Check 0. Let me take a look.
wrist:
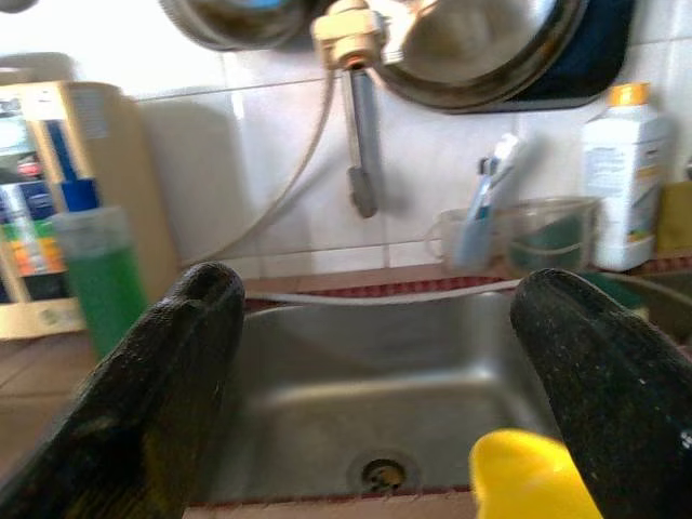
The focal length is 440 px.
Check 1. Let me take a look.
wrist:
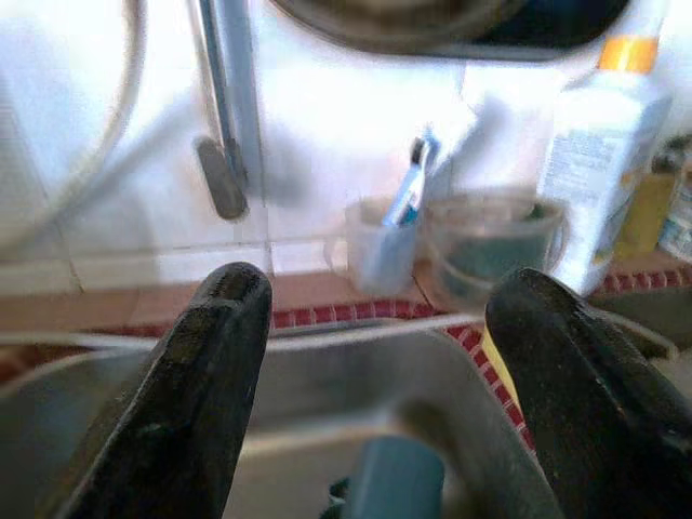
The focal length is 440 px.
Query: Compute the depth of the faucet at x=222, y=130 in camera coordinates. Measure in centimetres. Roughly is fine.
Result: Around 34 centimeters.
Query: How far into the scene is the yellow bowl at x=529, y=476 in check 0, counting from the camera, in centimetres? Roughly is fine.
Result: Around 21 centimeters.
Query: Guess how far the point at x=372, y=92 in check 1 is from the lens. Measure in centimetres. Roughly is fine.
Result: Around 38 centimeters.
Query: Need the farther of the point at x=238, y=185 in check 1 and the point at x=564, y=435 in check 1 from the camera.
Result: The point at x=238, y=185 in check 1.
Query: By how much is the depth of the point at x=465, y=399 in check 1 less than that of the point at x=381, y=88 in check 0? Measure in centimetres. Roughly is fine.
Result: 20 centimeters.
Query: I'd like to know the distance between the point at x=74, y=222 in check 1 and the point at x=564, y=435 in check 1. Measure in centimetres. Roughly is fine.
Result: Around 43 centimeters.
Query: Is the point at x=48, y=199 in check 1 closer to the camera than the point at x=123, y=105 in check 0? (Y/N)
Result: Y.
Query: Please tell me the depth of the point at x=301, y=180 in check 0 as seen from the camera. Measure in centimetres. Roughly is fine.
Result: Around 61 centimeters.
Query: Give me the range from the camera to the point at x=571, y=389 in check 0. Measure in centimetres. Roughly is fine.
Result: Around 8 centimeters.
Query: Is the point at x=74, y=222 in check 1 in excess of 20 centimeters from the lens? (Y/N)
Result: Y.
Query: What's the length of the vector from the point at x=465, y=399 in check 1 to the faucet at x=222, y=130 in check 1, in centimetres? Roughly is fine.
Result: Around 30 centimeters.
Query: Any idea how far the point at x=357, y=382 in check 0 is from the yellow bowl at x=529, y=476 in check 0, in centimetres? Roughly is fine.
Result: Around 40 centimeters.
